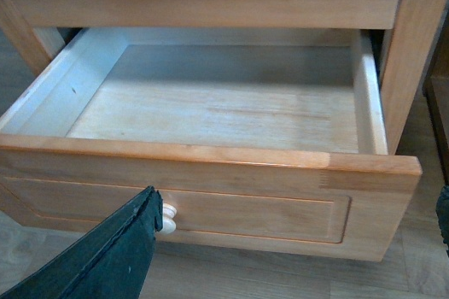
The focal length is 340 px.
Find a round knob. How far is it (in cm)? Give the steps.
Location: (169, 210)
Edge pixels: (167, 233), (170, 205)
Size in pixels = √((170 − 167)² + (233 − 205)²) = 28 px
Real size ≈ 2.3 cm
Distance = focal length × real size ÷ size in pixels = 340 × 2.3 ÷ 28 = 27.9 cm
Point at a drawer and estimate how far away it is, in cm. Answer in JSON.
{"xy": [254, 127], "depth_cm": 39.0}
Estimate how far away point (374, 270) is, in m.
0.555
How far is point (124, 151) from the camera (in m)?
0.239
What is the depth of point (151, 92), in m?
0.446
